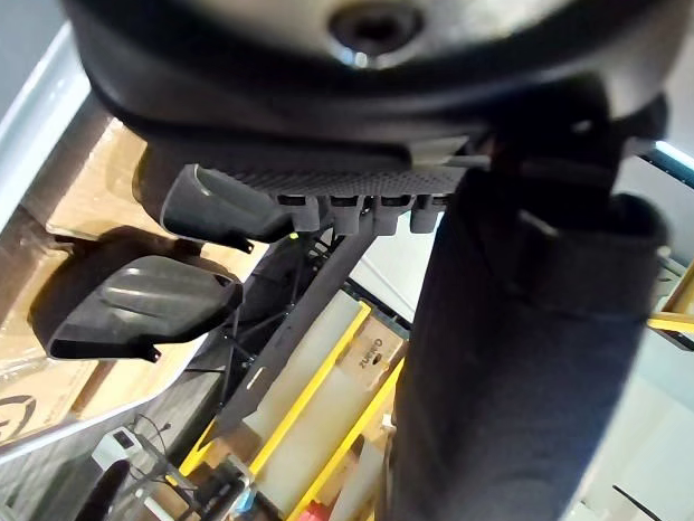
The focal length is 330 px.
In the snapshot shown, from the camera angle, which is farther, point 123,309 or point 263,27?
point 123,309

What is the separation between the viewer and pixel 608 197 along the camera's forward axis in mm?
43

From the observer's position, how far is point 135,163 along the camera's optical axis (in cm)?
31.8

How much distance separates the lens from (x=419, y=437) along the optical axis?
0.189 ft

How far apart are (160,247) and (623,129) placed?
0.426 metres

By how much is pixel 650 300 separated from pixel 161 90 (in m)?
0.069

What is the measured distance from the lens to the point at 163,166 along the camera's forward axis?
318 mm

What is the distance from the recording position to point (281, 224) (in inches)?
21.73

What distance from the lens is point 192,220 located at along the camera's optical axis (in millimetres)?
394

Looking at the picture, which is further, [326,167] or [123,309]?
[123,309]

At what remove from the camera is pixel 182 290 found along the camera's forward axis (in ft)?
1.480

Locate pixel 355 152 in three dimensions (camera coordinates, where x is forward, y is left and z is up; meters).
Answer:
(0.052, -0.001, 0.016)

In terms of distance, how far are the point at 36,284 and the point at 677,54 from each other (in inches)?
16.72

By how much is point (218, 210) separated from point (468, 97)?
41.7 cm

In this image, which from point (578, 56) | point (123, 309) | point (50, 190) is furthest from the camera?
point (123, 309)

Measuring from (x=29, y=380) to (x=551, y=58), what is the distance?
52.8cm

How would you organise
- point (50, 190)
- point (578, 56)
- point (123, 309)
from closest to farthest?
point (578, 56), point (50, 190), point (123, 309)

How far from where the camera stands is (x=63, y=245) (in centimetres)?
31.4

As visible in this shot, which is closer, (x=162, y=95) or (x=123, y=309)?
(x=162, y=95)

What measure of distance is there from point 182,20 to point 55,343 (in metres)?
0.412

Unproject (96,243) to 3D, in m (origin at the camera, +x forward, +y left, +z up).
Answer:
(0.335, 0.241, 0.016)

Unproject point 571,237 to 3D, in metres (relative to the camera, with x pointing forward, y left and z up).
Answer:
(0.039, -0.026, 0.003)

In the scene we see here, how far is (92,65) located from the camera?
0.156ft
